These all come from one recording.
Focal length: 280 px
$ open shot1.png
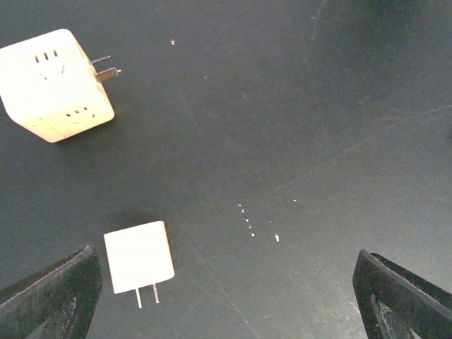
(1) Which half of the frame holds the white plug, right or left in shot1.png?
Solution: Left
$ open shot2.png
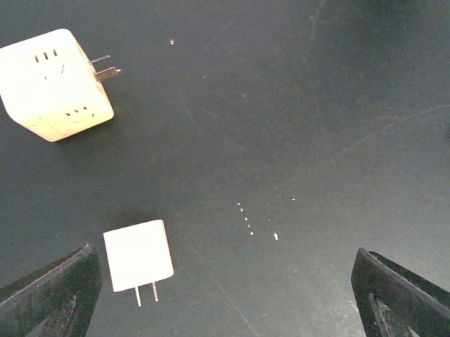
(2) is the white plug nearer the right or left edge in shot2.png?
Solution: Left
